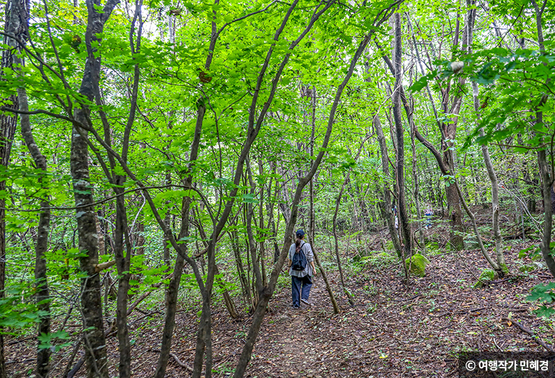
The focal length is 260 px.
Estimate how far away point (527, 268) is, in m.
5.371
